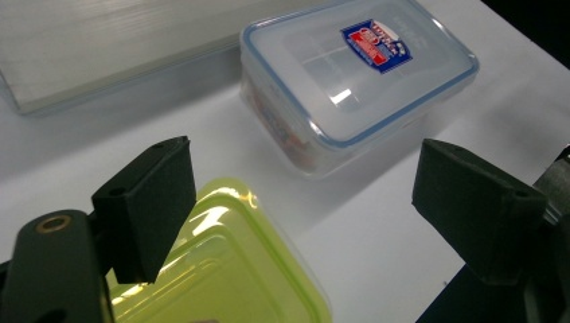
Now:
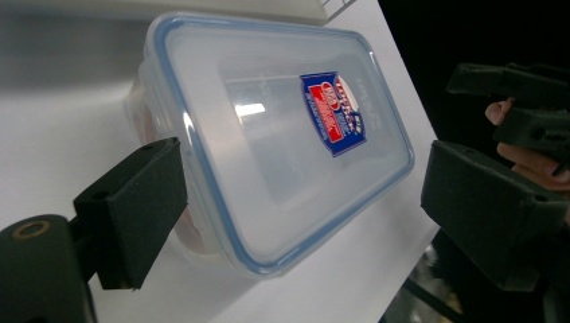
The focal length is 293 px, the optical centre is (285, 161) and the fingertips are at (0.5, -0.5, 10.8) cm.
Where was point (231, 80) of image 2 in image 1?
[294, 47]
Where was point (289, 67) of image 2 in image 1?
[331, 28]
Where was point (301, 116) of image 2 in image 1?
[349, 55]
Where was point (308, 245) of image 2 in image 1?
[378, 128]
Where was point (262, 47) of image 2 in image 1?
[309, 23]
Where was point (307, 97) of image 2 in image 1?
[349, 42]
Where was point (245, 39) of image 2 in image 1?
[296, 22]
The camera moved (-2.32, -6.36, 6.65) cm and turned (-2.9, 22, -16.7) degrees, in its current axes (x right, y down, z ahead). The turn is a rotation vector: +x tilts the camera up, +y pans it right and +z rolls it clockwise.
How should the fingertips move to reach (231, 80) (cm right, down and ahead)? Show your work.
Same point in image 1: (294, 47)
Lens distortion: small
Corrected for the turn = (294, 47) rotated by (2.9, -22, 16.7) degrees = (216, 15)
Parallax in y = 15 - 80 = -65 px
Pixels from centre = 15 - 161 = -146 px
Depth = (focal length * move down - pixels from centre * move ahead) / parallax = (293 * (-6.36) - (-146) * 6.65) / (-65) = (-1863.48 - (-970.9)) / (-65) = -892.58 / (-65) = 13.7 cm
Right of the camera = (x - centre x) * depth / focal length = (231 - 285) * 13.7 / 293 = -2.5 cm
Down from the camera = (y - centre y) * depth / focal length = (80 - 161) * 13.7 / 293 = -3.8 cm
From the fingertips = (right, down, depth) - fingertips = (-2.5, -3.8, 13.7) - (0.5, -0.5, 10.8) = (-3.0, -3.3, 2.9) cm
Between the fingers? no
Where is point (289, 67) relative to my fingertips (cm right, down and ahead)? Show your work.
Same point in image 1: (331, 28)
Lens distortion: small
Corrected for the turn = (331, 28) rotated by (2.9, -22, 16.7) degrees = (258, 14)
Parallax in y = 14 - 67 = -53 px
Pixels from centre = 14 - 161 = -147 px
Depth = (focal length * move down - pixels from centre * move ahead) / parallax = (293 * (-6.36) - (-147) * 6.65) / (-53) = (-1863.48 - (-977.55)) / (-53) = -885.93 / (-53) = 16.7 cm
Right of the camera = (x - centre x) * depth / focal length = (289 - 285) * 16.7 / 293 = 0.2 cm
Down from the camera = (y - centre y) * depth / focal length = (67 - 161) * 16.7 / 293 = -5.4 cm
From the fingertips = (right, down, depth) - fingertips = (0.2, -5.4, 16.7) - (0.5, -0.5, 10.8) = (-0.3, -4.9, 5.9) cm
Between the fingers? no
